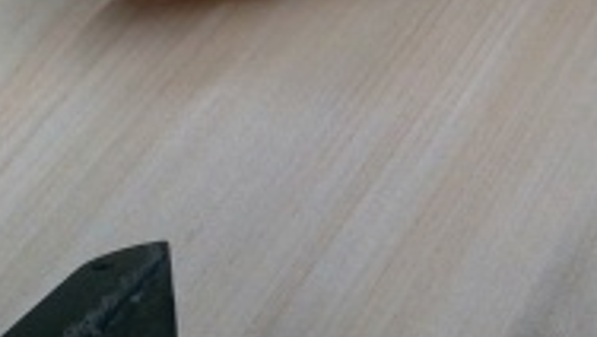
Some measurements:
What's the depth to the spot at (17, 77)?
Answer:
5.9 inches.
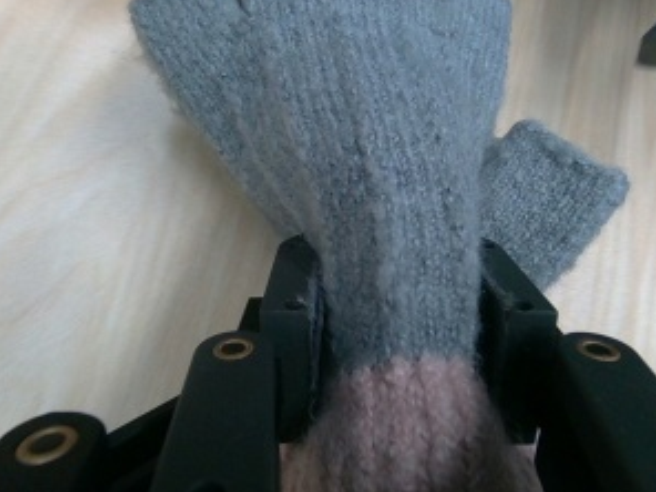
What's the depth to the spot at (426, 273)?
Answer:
3.2 inches.
